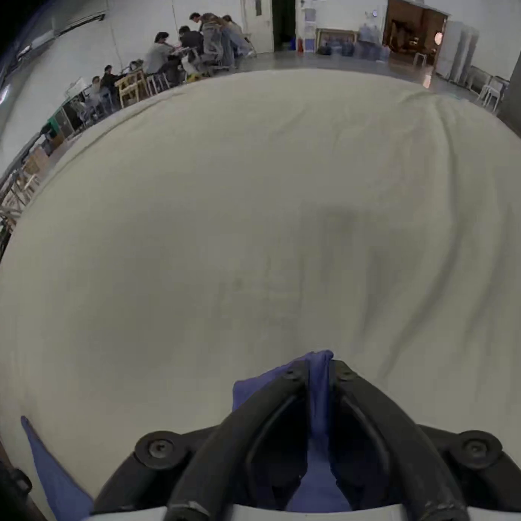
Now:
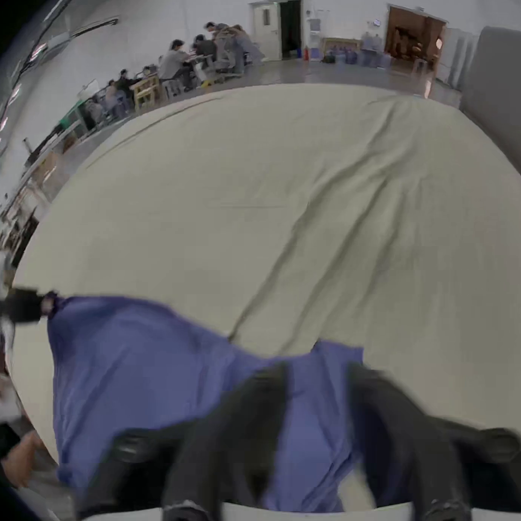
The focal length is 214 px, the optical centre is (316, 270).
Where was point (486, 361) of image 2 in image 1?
out of view
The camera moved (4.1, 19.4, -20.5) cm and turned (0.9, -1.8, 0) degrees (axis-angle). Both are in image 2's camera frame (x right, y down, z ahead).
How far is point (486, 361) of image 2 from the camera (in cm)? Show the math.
Same point in image 1: out of view, so can't triangulate
Depth by eye: about 19.1 cm
